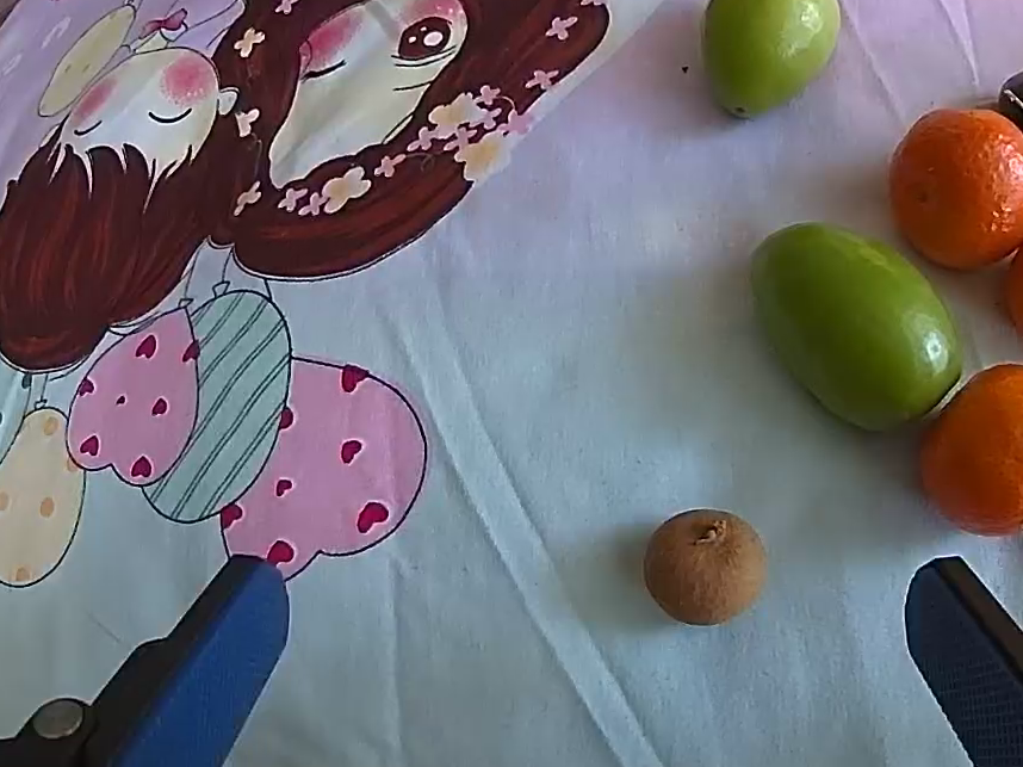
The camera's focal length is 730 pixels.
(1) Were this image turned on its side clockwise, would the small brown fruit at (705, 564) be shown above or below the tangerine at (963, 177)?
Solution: Above.
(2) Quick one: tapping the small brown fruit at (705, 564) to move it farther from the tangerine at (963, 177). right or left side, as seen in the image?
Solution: Right.
